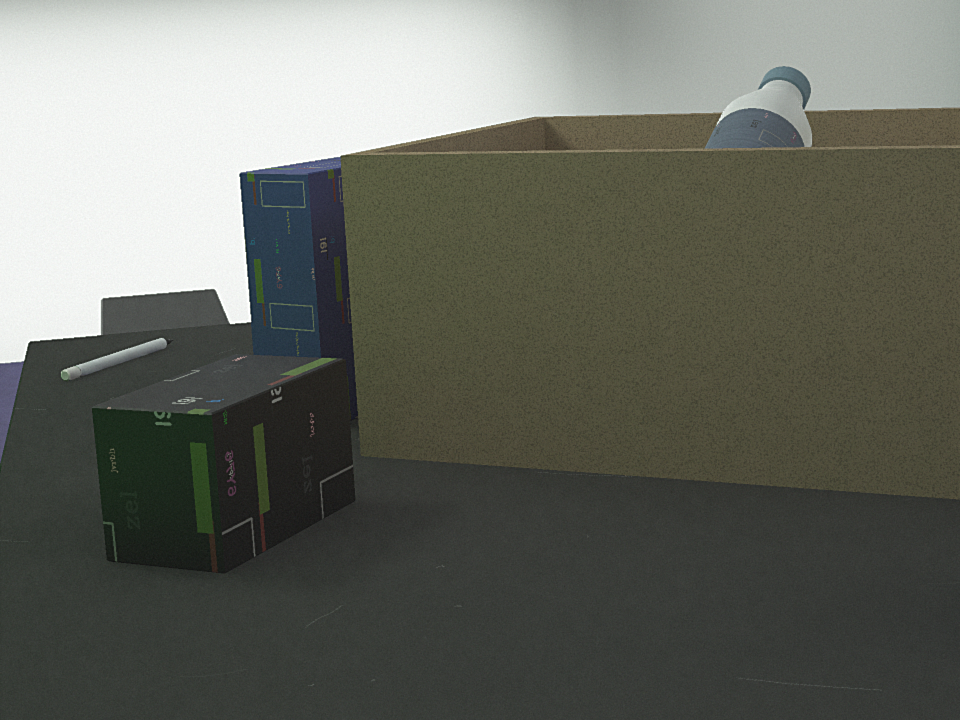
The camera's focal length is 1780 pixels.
Need depth of the pen @ column 114, row 359 from the camera. [inches]
51.4

Assess if the surface at column 721, row 338 is at a larger distance from the camera than the surface at column 267, row 255. (Y/N)
N

need distance the box @ column 223, row 461 to the surface at column 549, row 312
[inches]
8.5

How far back from the lens is the box @ column 223, row 461 in inches?
31.7

Is the surface at column 291, row 346 more distant from the camera than 20 inches? (Y/N)
Y

Estimate the camera's range to the surface at column 767, row 443. [inches]
35.4

What distance separates the surface at column 666, row 599 from the camera in inches?
29.3

At what distance from the camera does the surface at column 549, row 312 appear in inches?
37.0

